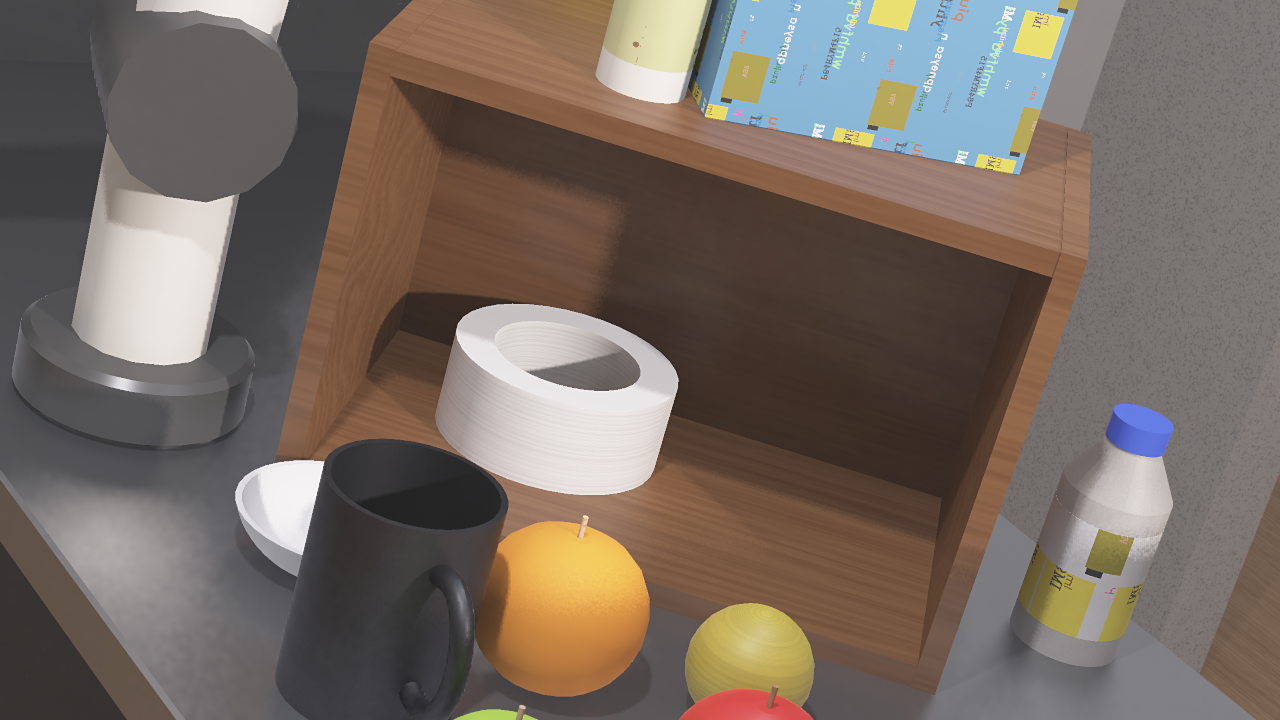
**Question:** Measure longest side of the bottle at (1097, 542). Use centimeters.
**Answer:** 13 centimeters

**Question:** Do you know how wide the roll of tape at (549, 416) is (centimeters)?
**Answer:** 11 centimeters

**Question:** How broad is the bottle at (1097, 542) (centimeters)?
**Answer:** 5 centimeters

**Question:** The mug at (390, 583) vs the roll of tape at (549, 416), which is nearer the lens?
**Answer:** the mug

